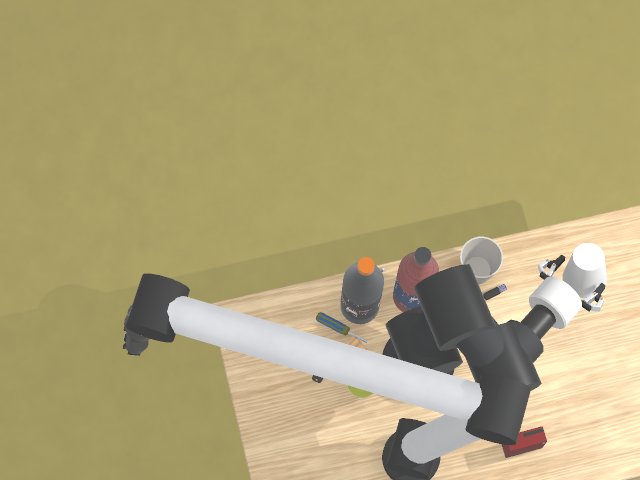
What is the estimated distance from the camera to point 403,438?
3.63 meters

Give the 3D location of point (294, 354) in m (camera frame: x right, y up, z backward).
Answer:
(-0.041, -0.183, -3.190)

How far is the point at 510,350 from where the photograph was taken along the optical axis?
3.44 m

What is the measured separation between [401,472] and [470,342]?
0.38 metres

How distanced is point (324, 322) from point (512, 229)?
1.01 m

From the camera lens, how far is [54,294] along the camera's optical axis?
4647 millimetres

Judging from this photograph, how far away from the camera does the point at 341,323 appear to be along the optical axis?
3824mm

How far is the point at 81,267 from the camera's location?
183.68 inches

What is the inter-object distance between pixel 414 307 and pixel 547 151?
3.581 feet

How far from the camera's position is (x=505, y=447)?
12.284 feet

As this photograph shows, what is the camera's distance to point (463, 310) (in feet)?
11.10

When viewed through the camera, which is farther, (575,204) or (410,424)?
(575,204)

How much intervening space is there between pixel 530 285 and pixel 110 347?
1176 mm

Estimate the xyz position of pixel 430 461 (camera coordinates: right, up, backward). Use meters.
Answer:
(0.202, -0.405, -3.637)

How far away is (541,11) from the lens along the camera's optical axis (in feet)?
15.95

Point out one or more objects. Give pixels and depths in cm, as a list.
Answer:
- cup [585,269]: 352.5 cm
- box [526,442]: 370.8 cm

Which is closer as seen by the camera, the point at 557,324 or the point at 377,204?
the point at 557,324

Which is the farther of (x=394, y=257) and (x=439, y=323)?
(x=394, y=257)
